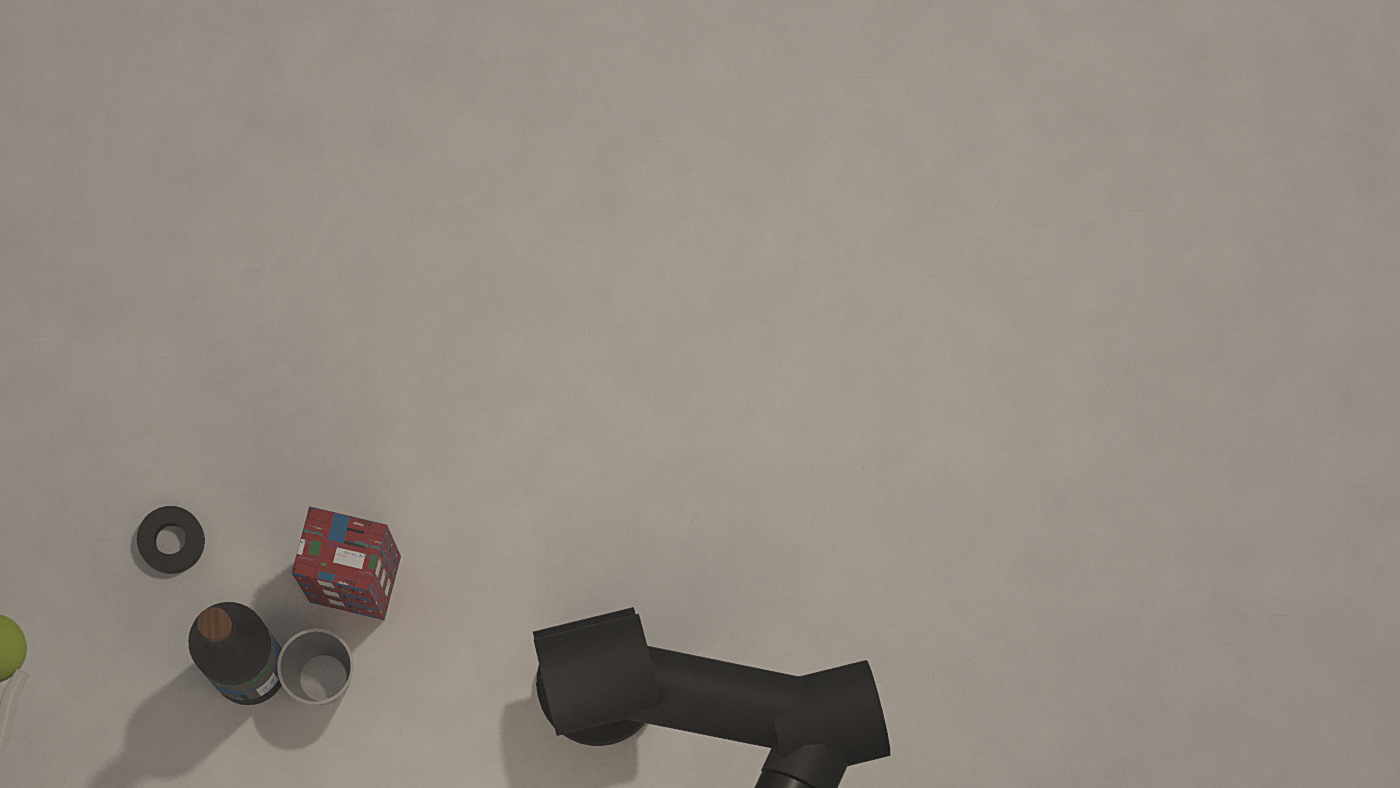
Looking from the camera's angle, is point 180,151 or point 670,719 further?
point 180,151

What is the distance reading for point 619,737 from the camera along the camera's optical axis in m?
4.065

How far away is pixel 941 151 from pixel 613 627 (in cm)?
71.8

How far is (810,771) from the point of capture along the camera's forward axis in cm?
379.2

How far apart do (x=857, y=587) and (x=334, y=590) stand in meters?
0.533

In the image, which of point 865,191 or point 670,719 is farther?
point 865,191

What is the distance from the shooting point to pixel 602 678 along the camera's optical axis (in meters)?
3.757

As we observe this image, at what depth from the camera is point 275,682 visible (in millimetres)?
4065

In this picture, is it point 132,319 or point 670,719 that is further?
point 132,319

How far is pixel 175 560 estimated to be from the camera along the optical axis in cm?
411.5

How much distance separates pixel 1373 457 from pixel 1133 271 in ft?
1.010

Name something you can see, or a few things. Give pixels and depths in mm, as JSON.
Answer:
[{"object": "cup", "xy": [315, 667], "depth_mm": 4108}, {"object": "box", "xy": [346, 563], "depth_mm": 3944}]

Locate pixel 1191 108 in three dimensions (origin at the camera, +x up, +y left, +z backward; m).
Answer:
(0.295, -0.508, -4.229)

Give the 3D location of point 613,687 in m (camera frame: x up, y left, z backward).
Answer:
(-0.269, 0.079, -3.760)

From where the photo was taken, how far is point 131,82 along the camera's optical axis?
13.900ft

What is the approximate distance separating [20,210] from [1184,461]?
3.997ft

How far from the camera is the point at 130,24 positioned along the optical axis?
4249mm

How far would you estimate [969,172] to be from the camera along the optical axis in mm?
4216
